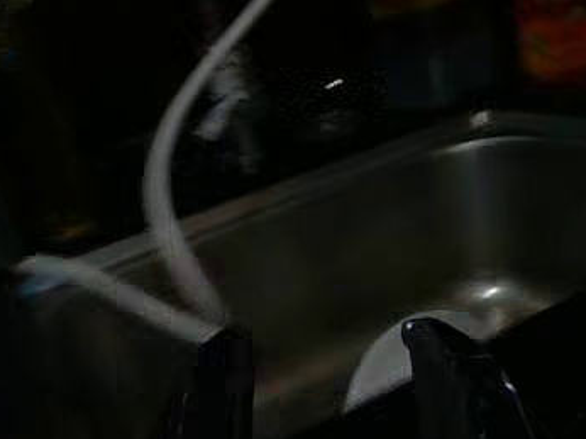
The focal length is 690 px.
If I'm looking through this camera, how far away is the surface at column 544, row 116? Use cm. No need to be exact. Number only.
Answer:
68
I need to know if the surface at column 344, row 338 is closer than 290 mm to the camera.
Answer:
Nope.
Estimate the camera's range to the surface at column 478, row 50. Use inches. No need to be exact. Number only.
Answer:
30
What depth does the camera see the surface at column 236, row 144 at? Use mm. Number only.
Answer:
689
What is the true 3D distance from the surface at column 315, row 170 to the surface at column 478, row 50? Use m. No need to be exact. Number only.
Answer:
0.25
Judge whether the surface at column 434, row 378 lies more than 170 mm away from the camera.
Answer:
Nope.
